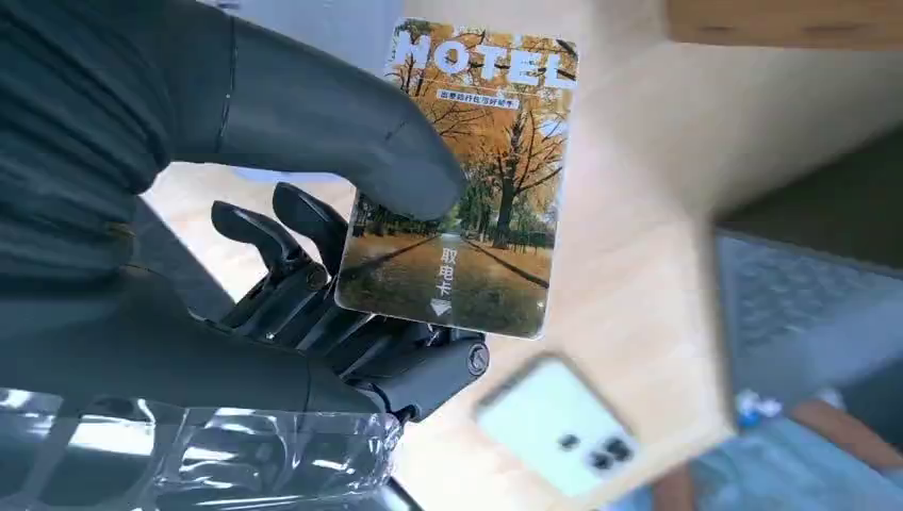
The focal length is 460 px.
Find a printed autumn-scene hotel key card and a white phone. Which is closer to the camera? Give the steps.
Printed autumn-scene hotel key card: at (456, 270), depth ~ 12.3 cm
White phone: at (543, 415), depth ~ 36.9 cm
Comparison: 12.3 < 36.9
Closer: printed autumn-scene hotel key card
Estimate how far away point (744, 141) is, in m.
0.315
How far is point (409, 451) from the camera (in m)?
0.367
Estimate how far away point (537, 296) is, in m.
0.122
